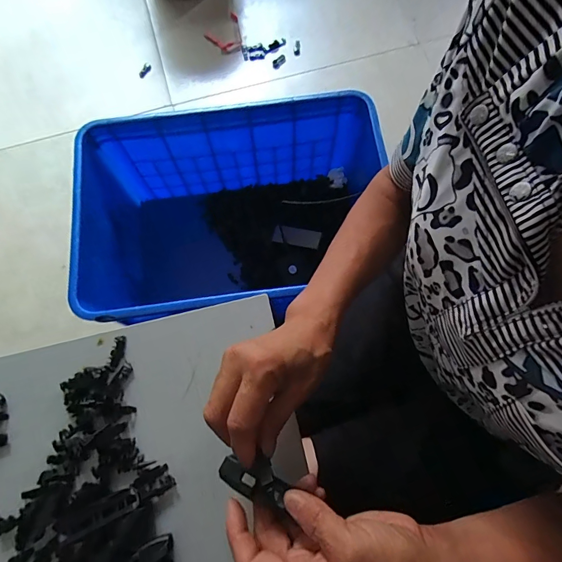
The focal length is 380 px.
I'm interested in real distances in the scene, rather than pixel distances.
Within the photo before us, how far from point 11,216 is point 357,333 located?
109.1cm

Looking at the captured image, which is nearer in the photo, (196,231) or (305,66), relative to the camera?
(196,231)

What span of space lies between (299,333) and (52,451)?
0.259 metres

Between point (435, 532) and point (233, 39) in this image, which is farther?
point (233, 39)

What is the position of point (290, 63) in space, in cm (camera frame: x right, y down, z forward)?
(3.1, -69.3, 119.8)

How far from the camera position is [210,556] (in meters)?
0.328

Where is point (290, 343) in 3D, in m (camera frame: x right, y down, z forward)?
(0.007, 0.047, 0.283)

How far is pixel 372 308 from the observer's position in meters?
0.466

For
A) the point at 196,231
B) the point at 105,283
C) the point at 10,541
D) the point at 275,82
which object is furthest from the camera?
the point at 275,82

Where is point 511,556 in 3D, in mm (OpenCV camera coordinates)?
(155, 186, 254)

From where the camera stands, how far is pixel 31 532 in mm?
325

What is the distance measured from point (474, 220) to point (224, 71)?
3.818 feet

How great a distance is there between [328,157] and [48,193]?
32.33 inches

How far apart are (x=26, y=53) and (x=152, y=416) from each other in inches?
53.62

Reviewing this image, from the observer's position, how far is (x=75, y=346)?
38.1 cm

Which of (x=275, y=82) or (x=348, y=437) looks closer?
(x=348, y=437)

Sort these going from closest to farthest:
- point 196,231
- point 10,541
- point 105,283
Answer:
point 10,541 → point 105,283 → point 196,231

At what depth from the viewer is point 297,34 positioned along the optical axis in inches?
48.79

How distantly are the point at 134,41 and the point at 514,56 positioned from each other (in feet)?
4.357

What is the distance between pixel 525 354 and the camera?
22.6cm

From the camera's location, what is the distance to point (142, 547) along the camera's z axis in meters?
0.312

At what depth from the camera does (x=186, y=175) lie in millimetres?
952

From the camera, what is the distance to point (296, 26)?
48.97 inches
